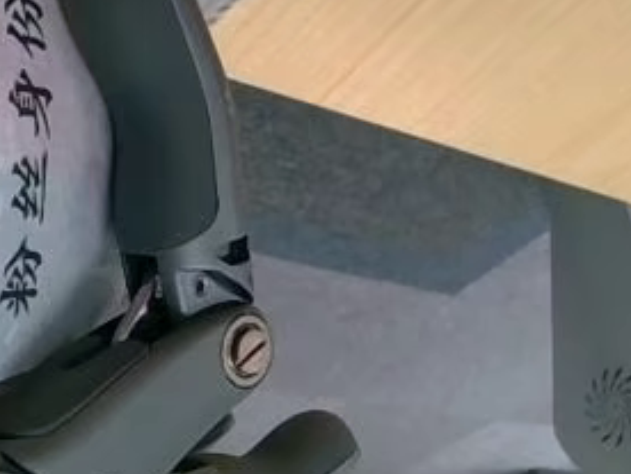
camera range to pixel [389, 218]	1.8 meters.
pixel [350, 250] distance from viewpoint	1.9 meters.
est. distance pixel [613, 69] to pixel [389, 218]	1.5 meters.
pixel [613, 69] depth from viewpoint	0.3 meters.
distance between pixel [350, 250] and pixel [572, 65]	1.6 meters.
distance from camera to pixel [625, 440]	1.2 meters.
pixel [572, 65] camera range	0.3 meters.
range to pixel [597, 351]	1.3 meters.
